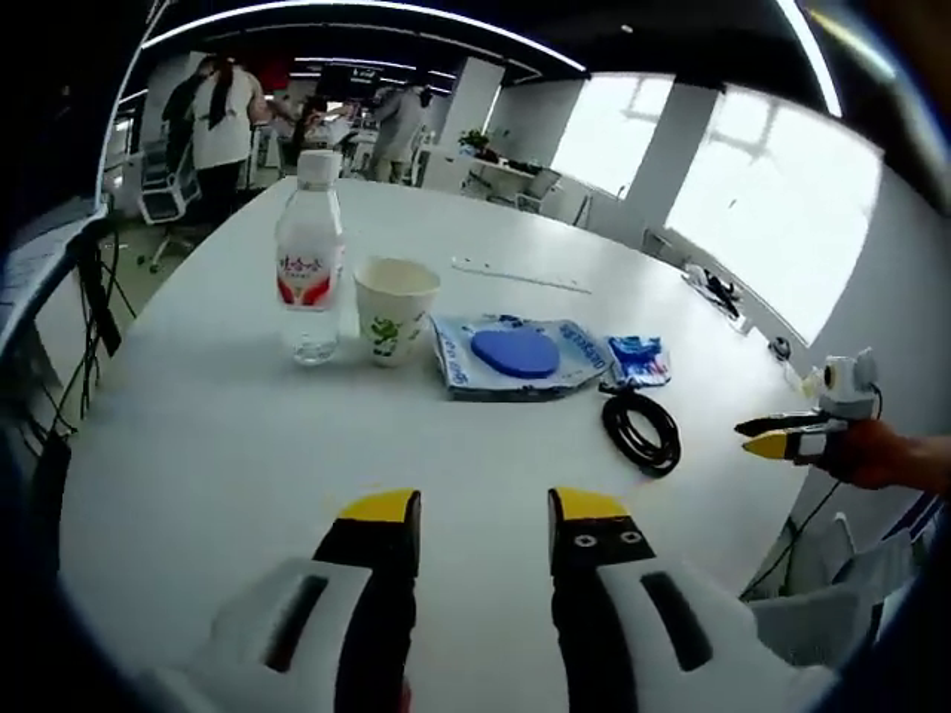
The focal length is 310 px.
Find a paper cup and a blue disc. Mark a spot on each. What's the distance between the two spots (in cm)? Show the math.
Paper cup: at (394, 309), depth ≈ 23.5 cm
Blue disc: at (517, 355), depth ≈ 33.4 cm
Offset in the image plane ≈ 11.1 cm
Depth offset = 33.4 - 23.5 = 9.9 cm
Total distance = √(offset in the image plane² + depth offset²) = √(11.1² + 9.9²) = 14.9 cm
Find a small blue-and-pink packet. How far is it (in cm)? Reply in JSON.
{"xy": [639, 357], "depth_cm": 41.9}
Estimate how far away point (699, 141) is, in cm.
187.8
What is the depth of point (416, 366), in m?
0.294
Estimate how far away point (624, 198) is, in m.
2.832
